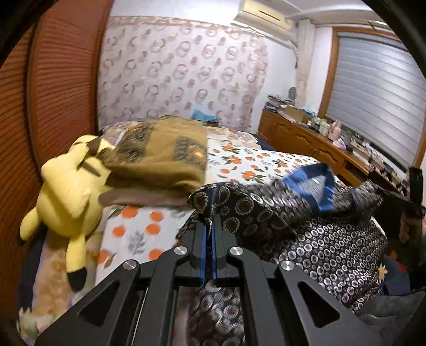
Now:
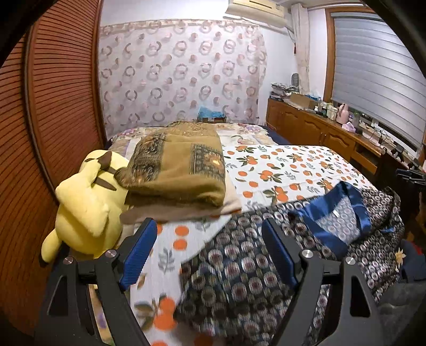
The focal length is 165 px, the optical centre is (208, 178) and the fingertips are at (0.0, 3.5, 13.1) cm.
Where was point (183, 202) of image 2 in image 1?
[162, 188]
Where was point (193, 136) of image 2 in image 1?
[181, 129]
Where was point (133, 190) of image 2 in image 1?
[115, 171]
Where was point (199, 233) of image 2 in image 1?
[173, 221]
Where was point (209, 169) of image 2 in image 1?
[191, 159]
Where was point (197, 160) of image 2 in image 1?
[180, 150]
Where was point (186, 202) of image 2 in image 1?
[165, 188]
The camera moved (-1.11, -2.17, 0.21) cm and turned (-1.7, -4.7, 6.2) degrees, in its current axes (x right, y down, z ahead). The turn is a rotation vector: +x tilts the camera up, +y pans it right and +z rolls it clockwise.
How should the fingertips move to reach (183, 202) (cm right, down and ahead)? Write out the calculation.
In image 1: (162, 188)
Lens distortion: small
With the camera's turn undone = (162, 188) rotated by (1.7, 4.7, -6.2) degrees = (177, 187)
Shift in y = 187 - 202 = -15 px
Pixels from centre = 187 - 178 = 9 px
Depth = (focal length * move down - pixels from centre * move ahead) / shift = (165 * (-2.17) - 9 * 0.21) / (-15) = (-358.05 - 1.89) / (-15) = -359.94 / (-15) = 24.0 cm
Right of the camera = (x - centre x) * depth / focal length = (183 - 208) * 24.0 / 165 = -3.6 cm
Down from the camera = (y - centre y) * depth / focal length = (202 - 178) * 24.0 / 165 = 3.5 cm
From the fingertips = (right, down, depth) - fingertips = (-3.6, 3.5, 24.0) - (0.0, 3.5, 13.1) = (-3.6, 0.0, 10.9) cm
Between the fingers? no
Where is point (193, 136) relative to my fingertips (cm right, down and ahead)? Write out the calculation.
In image 1: (181, 129)
Lens distortion: small
With the camera's turn undone = (181, 129) rotated by (1.7, 4.7, -6.2) degrees = (189, 127)
Shift in y = 127 - 136 = -9 px, too small to triangulate
Depth by eye ~ 36.0 cm
Right of the camera ~ -3.5 cm
Down from the camera ~ -9.6 cm
From the fingertips = (right, down, depth) - fingertips = (-3.5, -9.6, 36.0) - (0.0, 3.5, 13.1) = (-3.5, -13.1, 22.9) cm
Between the fingers? no
